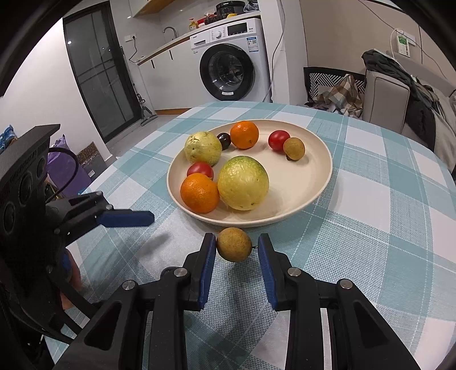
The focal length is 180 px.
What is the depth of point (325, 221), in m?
0.15
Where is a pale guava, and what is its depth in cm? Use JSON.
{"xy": [242, 183], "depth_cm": 14.4}
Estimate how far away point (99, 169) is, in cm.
119.2
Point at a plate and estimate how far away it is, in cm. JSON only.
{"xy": [296, 183], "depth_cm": 18.8}
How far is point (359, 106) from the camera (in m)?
0.99
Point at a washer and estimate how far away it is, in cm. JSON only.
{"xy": [230, 51], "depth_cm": 86.5}
